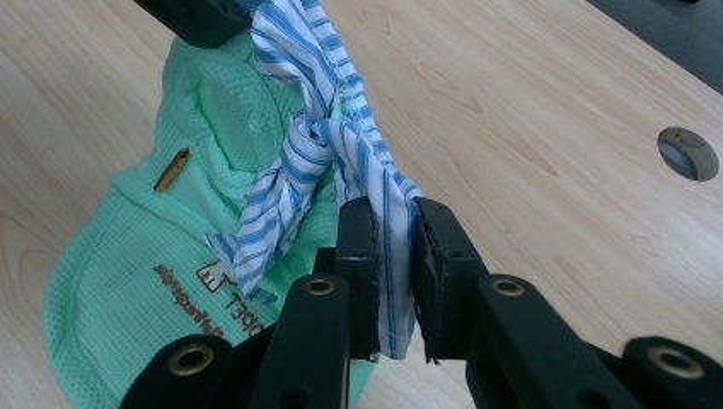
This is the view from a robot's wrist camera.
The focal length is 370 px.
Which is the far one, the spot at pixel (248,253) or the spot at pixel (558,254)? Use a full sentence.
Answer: Comparing how far the spot at pixel (248,253) and the spot at pixel (558,254) are from the camera, the farther is the spot at pixel (558,254).
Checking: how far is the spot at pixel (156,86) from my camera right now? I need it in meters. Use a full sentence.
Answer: In camera coordinates, the spot at pixel (156,86) has a depth of 0.254 m.
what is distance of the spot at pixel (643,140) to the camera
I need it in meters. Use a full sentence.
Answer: The camera is separated from the spot at pixel (643,140) by 0.280 m.
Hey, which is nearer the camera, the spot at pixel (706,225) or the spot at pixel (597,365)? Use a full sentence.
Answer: Looking at the spot at pixel (706,225) and the spot at pixel (597,365), the camera sits closer to the spot at pixel (597,365).
